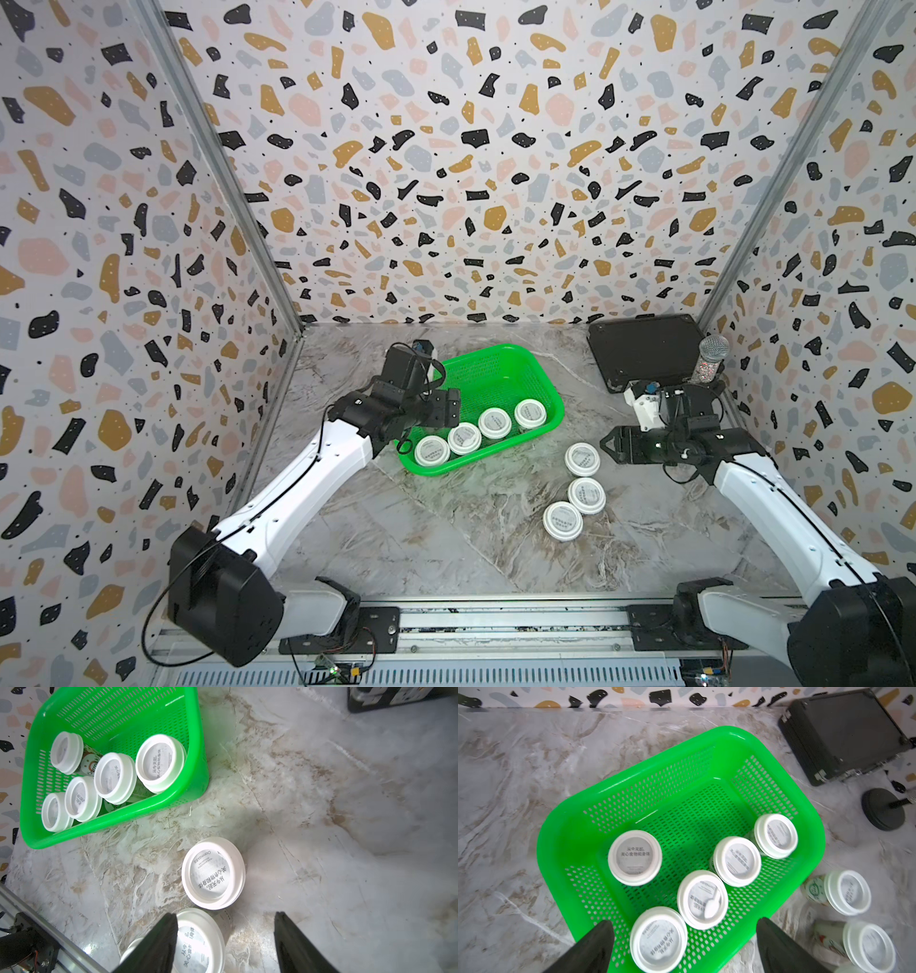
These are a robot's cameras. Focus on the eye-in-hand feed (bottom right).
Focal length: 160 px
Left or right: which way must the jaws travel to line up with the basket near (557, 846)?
left
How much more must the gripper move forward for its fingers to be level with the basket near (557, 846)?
0.108m
